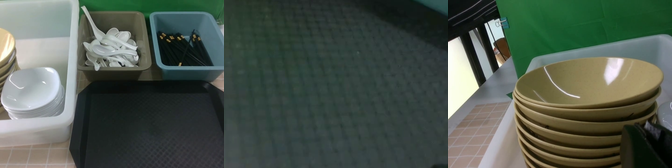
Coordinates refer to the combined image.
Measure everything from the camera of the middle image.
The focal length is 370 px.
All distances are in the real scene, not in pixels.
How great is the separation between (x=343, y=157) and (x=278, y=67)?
0.095m

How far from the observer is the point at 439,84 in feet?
1.069

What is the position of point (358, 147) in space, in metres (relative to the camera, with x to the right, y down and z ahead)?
(0.015, 0.044, 0.255)

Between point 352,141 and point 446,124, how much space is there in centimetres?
8.2

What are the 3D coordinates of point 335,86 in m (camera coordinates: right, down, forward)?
(0.000, 0.002, 0.294)

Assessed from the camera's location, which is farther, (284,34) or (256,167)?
(284,34)

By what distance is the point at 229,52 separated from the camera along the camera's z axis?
0.971 feet

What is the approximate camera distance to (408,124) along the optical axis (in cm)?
28.3

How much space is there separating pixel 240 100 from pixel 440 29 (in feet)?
0.723

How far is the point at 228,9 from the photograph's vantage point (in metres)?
0.337

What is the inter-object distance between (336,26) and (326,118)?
118 mm

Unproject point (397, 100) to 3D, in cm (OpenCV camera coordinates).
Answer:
(4.9, 1.3, 30.0)

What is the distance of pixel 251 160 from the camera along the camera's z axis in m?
0.231

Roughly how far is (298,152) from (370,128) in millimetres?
59

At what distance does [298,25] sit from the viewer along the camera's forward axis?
0.343 metres

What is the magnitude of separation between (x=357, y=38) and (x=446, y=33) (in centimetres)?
9.6

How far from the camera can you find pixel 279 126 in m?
0.254

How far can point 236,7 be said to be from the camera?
0.342 m

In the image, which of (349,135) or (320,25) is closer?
(349,135)

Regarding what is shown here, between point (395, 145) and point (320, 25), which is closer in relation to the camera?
point (395, 145)

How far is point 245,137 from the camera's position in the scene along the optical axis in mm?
243
